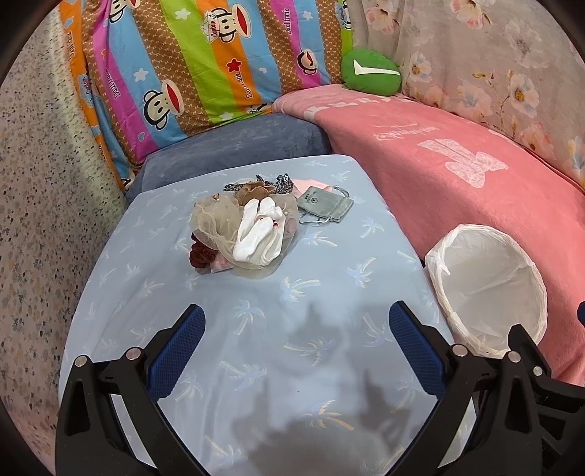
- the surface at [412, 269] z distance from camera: 295 mm
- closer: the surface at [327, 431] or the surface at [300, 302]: The surface at [327, 431]
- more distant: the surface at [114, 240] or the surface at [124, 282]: The surface at [114, 240]
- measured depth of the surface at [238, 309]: 283 mm
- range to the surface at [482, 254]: 335 mm
